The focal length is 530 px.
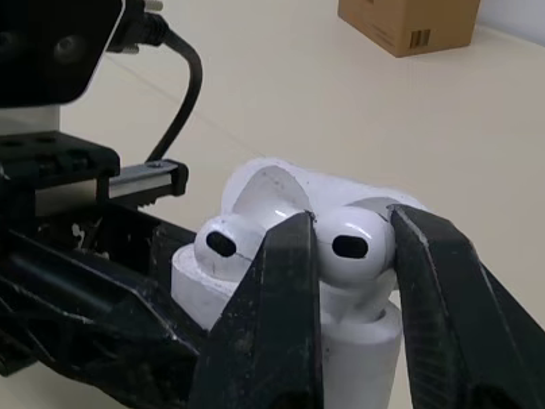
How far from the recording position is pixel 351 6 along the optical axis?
610mm

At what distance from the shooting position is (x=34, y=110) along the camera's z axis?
15.3cm

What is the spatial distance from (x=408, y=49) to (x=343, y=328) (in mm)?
519

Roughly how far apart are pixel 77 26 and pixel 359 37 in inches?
20.25

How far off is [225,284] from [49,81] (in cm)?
7.7

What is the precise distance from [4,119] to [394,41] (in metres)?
0.485

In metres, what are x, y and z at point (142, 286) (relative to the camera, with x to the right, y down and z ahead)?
(-0.026, 0.016, 0.109)

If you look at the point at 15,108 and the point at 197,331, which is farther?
the point at 15,108

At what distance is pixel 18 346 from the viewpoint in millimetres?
123

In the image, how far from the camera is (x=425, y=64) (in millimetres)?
559

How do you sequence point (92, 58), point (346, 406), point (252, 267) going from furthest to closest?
point (92, 58)
point (346, 406)
point (252, 267)

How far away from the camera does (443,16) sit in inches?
21.73

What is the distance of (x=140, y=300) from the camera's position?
104 millimetres

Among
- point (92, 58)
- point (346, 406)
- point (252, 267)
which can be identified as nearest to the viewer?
point (252, 267)

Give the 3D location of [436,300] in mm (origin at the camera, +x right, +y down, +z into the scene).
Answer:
(22, 13, 70)

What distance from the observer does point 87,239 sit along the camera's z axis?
15.3 cm

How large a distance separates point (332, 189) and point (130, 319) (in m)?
0.047

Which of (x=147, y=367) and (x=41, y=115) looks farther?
(x=41, y=115)

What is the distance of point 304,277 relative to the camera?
0.074 metres

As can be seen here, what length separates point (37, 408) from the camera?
255mm

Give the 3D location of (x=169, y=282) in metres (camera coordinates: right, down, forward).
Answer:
(-0.024, 0.018, 0.125)
